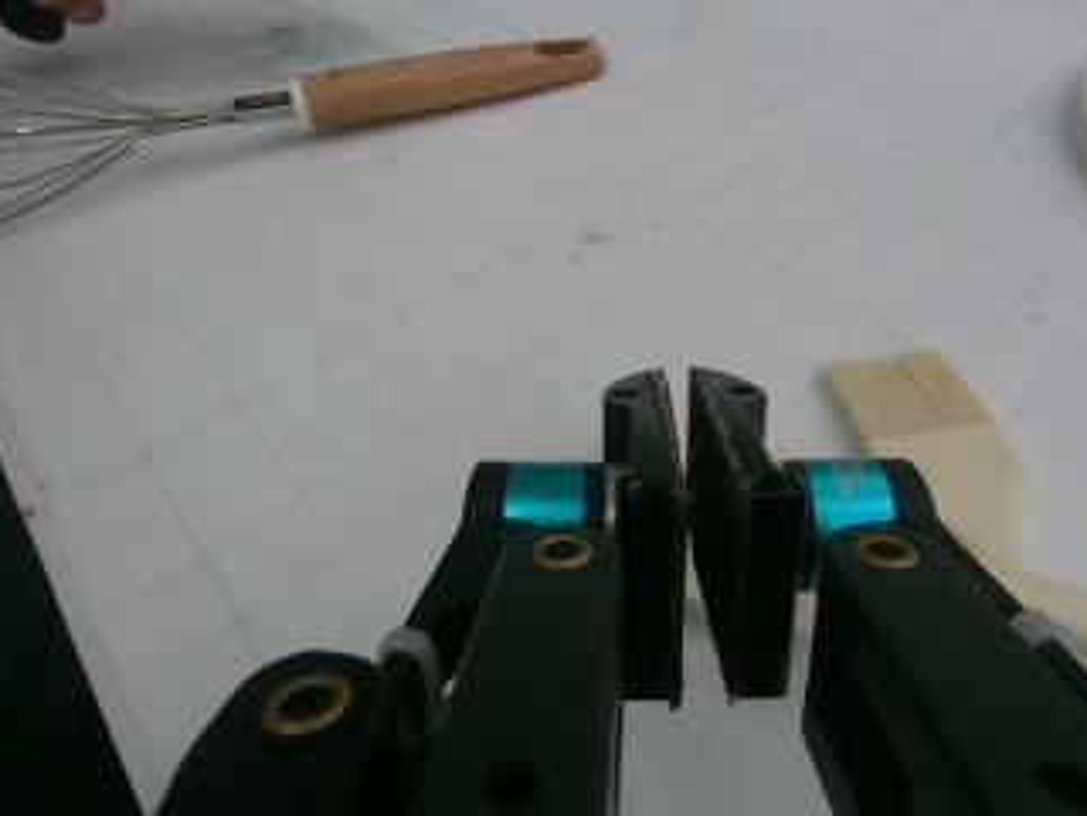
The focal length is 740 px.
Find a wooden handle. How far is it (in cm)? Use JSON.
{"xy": [358, 93], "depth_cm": 27.4}
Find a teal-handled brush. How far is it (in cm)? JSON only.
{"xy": [918, 416], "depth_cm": 16.8}
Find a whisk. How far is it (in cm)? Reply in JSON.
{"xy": [39, 127], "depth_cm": 29.8}
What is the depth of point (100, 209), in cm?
25.7
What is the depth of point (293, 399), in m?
0.190
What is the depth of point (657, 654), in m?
0.079
